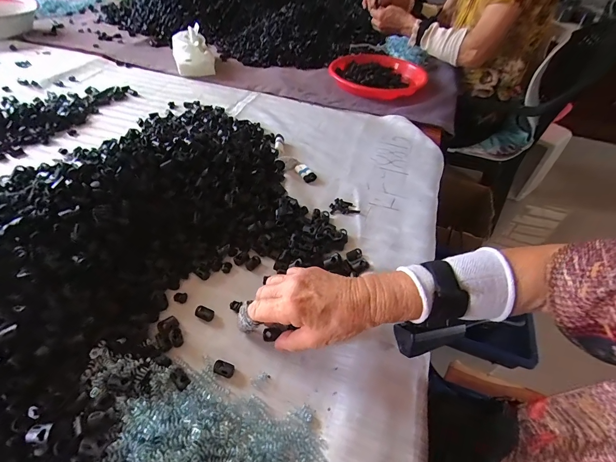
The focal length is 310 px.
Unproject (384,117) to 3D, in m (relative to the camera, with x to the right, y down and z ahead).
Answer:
(0.153, -0.227, 0.621)

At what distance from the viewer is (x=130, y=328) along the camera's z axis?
0.318 m

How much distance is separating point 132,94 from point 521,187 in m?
1.160

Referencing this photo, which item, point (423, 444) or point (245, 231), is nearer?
point (423, 444)

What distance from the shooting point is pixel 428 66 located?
0.730m

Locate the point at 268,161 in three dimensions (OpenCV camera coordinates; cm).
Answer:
(-6.5, -11.5, 51.9)

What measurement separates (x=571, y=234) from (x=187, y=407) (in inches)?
61.67

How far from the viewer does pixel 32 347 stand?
25.7cm

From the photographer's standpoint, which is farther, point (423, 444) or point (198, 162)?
point (198, 162)

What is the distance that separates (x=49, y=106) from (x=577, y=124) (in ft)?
4.705

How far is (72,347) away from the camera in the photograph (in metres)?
0.276

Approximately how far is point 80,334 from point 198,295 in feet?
0.389

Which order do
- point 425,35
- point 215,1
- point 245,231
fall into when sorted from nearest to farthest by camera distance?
point 245,231, point 425,35, point 215,1

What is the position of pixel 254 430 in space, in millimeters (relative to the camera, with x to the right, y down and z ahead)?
(-47, 178, 276)

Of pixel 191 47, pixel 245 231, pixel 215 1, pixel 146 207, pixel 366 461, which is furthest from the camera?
pixel 215 1

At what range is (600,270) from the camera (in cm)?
23.1

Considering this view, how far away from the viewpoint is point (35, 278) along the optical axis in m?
0.286

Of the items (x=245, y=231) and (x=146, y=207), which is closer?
(x=146, y=207)

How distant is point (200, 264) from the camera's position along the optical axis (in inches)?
15.33

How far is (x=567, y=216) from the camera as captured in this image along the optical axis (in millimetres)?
1247

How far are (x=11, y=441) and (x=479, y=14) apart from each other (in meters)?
0.780

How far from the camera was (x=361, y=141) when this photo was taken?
0.590 m

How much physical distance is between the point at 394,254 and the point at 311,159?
241 millimetres
